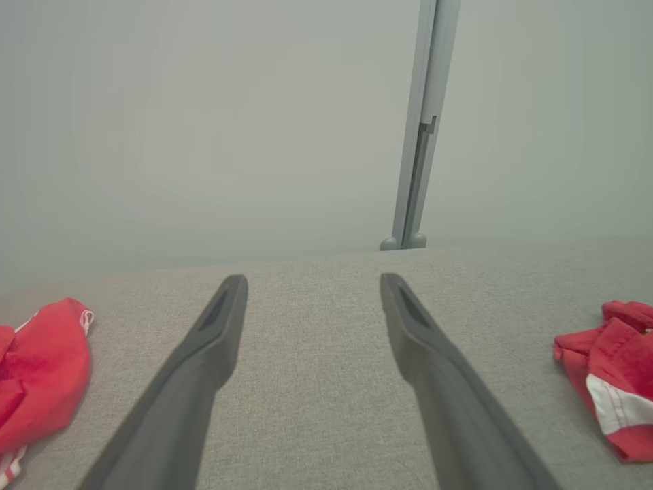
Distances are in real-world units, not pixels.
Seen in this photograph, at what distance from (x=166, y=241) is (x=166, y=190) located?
112mm

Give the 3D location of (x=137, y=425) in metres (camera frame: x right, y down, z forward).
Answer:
(-0.033, 0.031, 0.055)

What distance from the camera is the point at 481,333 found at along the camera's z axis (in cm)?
30.9

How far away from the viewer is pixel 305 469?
0.663ft

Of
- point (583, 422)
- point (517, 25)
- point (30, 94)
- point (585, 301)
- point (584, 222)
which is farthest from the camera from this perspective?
point (584, 222)

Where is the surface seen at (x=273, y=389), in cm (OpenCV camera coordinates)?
(-4.1, 11.2, 25.4)

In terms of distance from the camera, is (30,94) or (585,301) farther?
(30,94)

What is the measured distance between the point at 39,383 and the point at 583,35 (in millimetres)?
982

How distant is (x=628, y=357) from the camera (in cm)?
24.3

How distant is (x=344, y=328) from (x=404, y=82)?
0.520 meters

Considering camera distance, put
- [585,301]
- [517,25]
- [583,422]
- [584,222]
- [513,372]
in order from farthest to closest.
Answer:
[584,222] > [517,25] > [585,301] > [513,372] > [583,422]

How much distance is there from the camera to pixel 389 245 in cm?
80.1

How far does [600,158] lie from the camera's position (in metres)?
0.792

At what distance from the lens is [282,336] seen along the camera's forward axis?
0.305 m

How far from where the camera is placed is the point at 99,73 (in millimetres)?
535

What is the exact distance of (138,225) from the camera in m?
0.661

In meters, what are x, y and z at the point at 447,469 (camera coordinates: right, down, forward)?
(0.023, 0.042, 0.061)

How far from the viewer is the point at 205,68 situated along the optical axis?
565mm

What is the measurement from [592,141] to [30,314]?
1.072 meters

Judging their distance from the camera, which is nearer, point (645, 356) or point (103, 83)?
point (645, 356)

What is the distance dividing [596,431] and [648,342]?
8.0 cm

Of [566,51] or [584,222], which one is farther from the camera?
[584,222]

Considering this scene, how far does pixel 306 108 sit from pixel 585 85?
59.1cm
